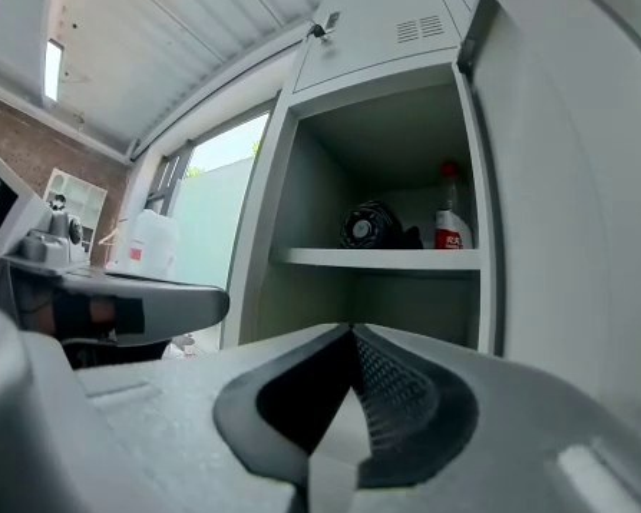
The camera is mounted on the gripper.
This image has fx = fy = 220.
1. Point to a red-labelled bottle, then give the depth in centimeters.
<452, 229>, 34.7 cm
